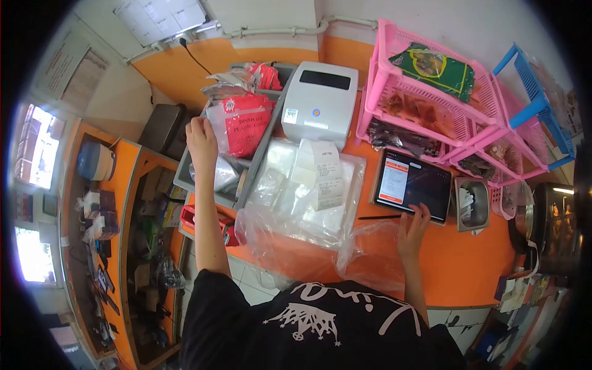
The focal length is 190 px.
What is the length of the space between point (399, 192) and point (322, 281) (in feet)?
1.135

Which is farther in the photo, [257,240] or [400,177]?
[400,177]

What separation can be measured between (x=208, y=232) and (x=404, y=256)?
0.431m

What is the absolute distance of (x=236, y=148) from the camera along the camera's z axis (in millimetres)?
440

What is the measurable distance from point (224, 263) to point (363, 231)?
0.358m

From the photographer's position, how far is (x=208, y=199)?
0.335 metres

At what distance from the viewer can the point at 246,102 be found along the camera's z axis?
1.355 ft

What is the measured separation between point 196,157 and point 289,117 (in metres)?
0.243

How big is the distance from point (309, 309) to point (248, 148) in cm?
39.9

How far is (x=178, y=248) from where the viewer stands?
4.274 feet

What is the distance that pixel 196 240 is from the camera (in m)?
0.327

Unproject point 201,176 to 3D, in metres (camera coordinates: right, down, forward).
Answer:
(-0.193, -0.019, 0.335)

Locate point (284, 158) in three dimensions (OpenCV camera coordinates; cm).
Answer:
(-4.4, -7.7, 52.7)

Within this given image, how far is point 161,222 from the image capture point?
44.00 inches

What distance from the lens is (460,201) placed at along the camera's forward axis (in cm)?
41.4

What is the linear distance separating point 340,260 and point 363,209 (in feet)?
0.560

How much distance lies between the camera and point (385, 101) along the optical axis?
413 mm

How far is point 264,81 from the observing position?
0.545 metres

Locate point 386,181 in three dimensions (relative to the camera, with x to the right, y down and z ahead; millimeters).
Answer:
(241, -13, 490)
